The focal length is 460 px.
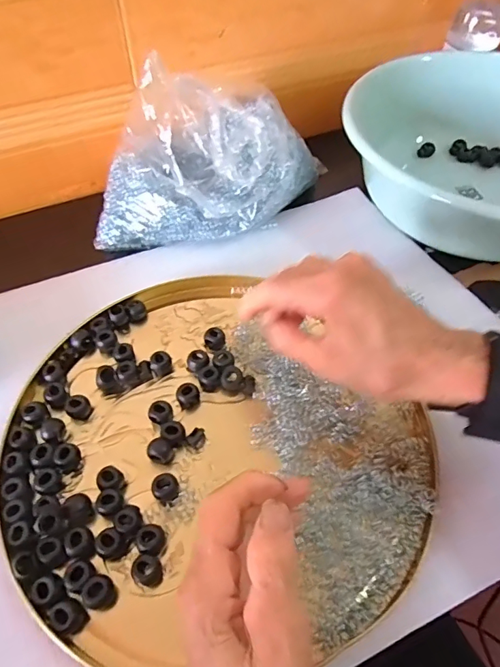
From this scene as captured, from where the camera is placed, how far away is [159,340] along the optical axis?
38.6 cm

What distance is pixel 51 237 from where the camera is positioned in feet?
1.67

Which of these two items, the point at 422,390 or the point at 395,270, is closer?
the point at 422,390

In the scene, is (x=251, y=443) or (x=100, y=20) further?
(x=100, y=20)

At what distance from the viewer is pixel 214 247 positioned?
47.6 centimetres

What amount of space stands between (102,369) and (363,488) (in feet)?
0.68

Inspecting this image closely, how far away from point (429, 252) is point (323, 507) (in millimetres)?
290

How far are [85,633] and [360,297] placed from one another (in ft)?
0.81

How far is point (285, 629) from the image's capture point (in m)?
0.19

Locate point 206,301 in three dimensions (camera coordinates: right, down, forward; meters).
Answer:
(-0.039, -0.028, 0.413)

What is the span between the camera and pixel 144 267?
1.491ft

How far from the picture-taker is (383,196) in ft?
1.57

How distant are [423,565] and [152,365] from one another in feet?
0.76

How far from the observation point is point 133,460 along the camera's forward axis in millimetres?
325

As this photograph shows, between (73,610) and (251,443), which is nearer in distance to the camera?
(73,610)

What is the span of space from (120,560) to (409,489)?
18.9 cm

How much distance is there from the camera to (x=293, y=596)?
0.650 ft

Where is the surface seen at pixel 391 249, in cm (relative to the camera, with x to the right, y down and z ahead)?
(14.2, -8.5, 46.3)

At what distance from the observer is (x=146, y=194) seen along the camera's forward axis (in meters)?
0.43

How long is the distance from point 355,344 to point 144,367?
17.6 cm

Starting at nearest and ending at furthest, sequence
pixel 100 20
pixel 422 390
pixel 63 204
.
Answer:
pixel 422 390
pixel 100 20
pixel 63 204

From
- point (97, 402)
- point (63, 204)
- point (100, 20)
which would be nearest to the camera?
point (97, 402)

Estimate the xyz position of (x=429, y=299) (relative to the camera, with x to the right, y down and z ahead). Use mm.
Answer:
(167, -31, 428)
